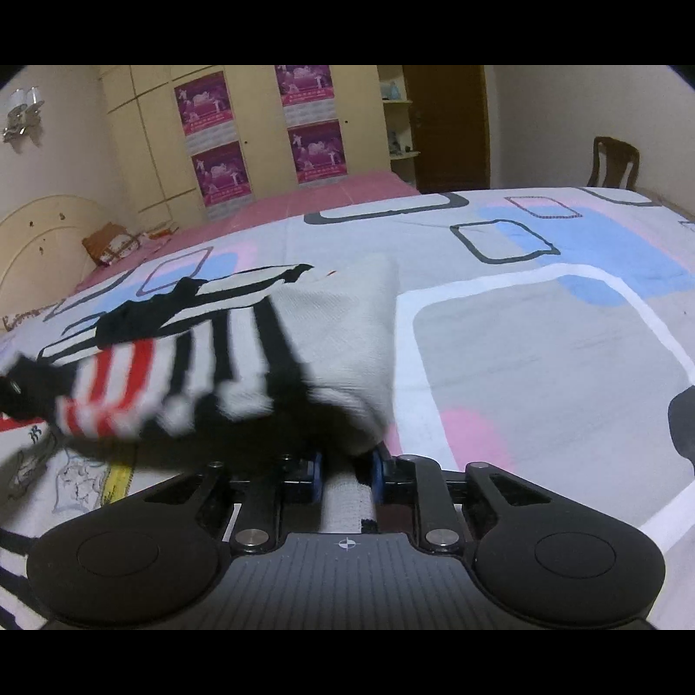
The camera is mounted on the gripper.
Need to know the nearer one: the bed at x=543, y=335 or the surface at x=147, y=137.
The closer one is the bed at x=543, y=335.
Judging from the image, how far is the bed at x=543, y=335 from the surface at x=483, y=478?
Around 16.6 centimetres, point to point.
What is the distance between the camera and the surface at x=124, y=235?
Around 161.7 centimetres.
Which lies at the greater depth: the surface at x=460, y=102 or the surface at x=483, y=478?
That's the surface at x=460, y=102.
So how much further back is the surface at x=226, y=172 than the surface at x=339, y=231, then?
That's about 166.8 centimetres.
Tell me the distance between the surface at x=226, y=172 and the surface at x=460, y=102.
Close to 228.2 centimetres.
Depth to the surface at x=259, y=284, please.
Approximately 30.0 centimetres.
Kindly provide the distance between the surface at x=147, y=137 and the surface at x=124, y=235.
Estimated: 93.4 centimetres.
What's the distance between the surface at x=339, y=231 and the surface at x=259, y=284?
Roughly 15.9 centimetres.
